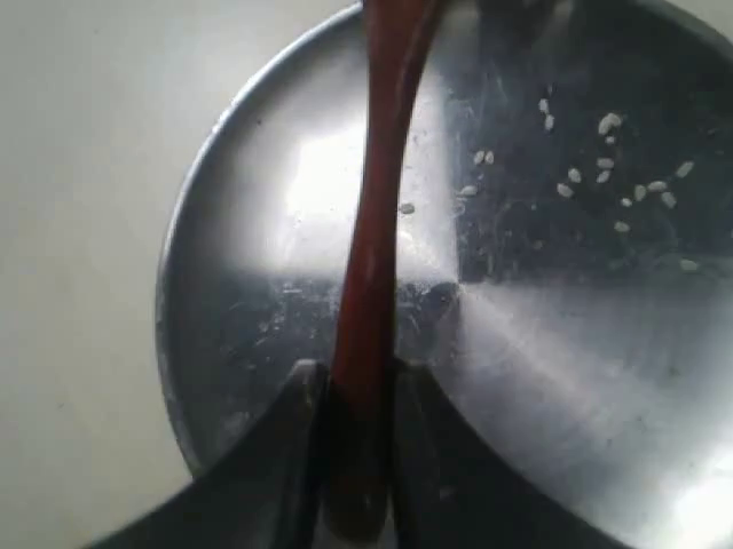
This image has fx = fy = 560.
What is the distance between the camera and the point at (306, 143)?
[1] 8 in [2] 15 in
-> 1
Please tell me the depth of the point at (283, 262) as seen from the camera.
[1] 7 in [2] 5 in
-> 1
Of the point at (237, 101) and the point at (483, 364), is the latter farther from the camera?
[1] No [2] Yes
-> 1
